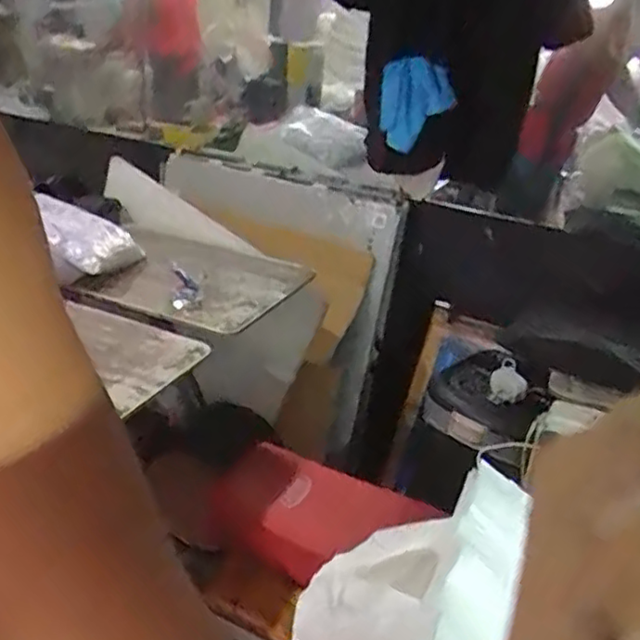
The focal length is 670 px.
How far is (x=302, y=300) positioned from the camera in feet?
5.24

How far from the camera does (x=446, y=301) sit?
69.87 inches

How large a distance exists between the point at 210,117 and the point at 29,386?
2728 millimetres

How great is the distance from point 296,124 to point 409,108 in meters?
1.16

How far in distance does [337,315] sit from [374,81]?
0.60 m

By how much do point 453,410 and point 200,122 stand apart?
1.95 metres

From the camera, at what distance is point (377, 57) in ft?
5.15

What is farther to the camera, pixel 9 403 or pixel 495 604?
pixel 495 604

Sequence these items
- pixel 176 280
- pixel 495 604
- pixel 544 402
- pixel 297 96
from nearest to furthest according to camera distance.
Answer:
pixel 495 604 → pixel 544 402 → pixel 176 280 → pixel 297 96

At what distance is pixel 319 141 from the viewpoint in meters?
2.48

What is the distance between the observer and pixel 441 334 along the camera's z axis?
1.70 m

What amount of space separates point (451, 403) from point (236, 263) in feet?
1.91

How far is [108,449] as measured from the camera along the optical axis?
0.867 ft

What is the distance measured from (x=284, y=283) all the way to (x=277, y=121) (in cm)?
136.4

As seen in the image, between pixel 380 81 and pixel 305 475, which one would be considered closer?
pixel 305 475

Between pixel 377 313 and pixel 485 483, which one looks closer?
pixel 485 483

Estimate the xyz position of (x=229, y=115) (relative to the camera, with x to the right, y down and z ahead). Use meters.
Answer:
(-0.374, -0.845, 2.762)

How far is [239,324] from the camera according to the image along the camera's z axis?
1.31 meters

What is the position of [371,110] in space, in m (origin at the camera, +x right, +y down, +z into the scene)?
(0.121, -0.492, 1.574)

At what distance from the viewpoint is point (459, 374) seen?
53.08 inches

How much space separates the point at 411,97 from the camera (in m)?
1.48

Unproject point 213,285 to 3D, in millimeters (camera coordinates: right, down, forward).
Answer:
(-228, -75, 1436)

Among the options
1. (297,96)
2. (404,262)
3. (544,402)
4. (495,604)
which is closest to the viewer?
(495,604)
